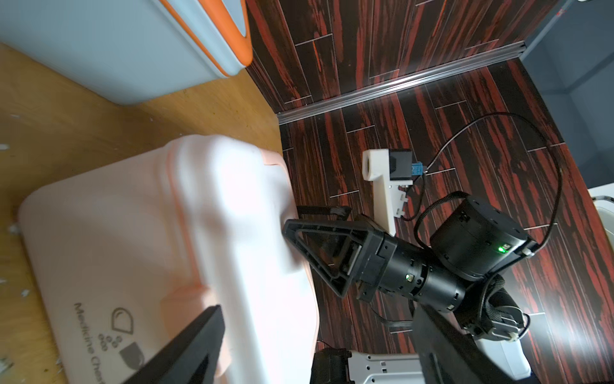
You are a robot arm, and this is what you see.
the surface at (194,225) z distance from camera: 121mm
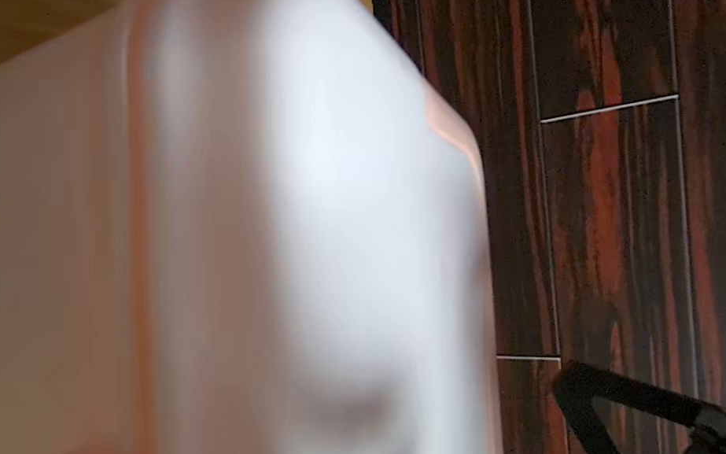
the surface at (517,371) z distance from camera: 593mm
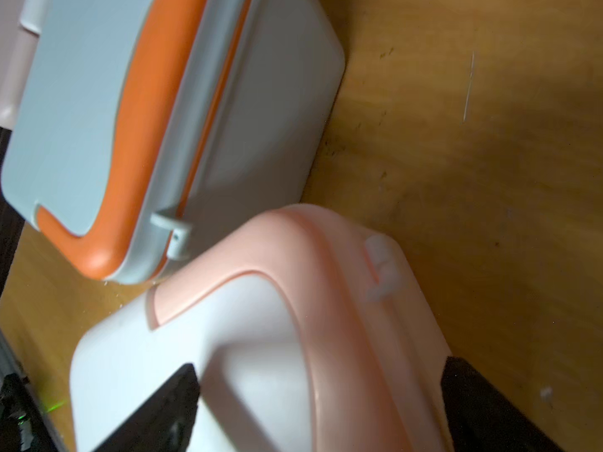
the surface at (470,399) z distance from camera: 79mm
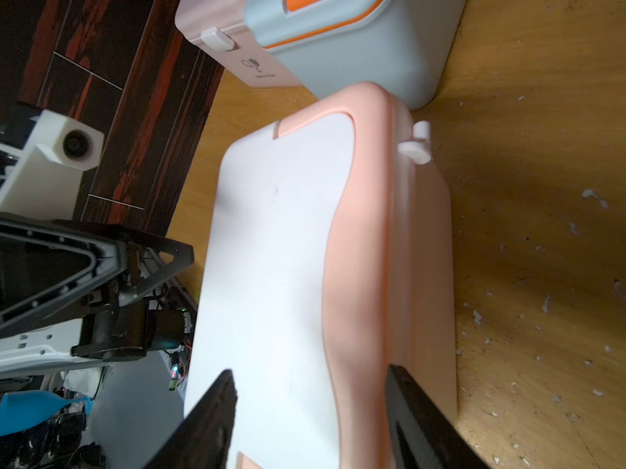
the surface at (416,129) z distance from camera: 145mm
